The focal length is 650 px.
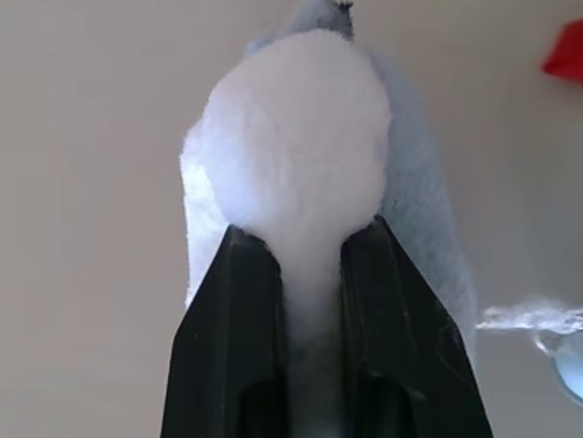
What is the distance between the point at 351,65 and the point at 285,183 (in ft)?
0.096

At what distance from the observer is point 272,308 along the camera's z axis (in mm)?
97

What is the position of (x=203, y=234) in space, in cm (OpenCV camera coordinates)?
(-1.7, 0.3, 12.7)

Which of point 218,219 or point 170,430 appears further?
point 218,219

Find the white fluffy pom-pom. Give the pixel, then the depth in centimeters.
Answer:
(298, 132), 11.9 centimeters

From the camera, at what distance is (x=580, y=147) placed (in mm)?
170

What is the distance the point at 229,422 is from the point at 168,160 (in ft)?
0.498

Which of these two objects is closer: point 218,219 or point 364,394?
point 364,394

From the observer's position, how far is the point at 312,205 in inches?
4.48

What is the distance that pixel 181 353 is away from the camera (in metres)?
0.090

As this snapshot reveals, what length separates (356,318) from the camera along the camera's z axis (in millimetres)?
95

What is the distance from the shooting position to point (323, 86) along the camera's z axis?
0.124 metres

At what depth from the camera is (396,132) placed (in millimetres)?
127

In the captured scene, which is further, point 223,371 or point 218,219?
point 218,219

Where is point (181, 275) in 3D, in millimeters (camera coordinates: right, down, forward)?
(-34, 17, 201)

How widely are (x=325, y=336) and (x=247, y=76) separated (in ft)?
0.177

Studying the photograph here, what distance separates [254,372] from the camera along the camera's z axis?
8.5 centimetres

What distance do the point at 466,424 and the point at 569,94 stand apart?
0.125m
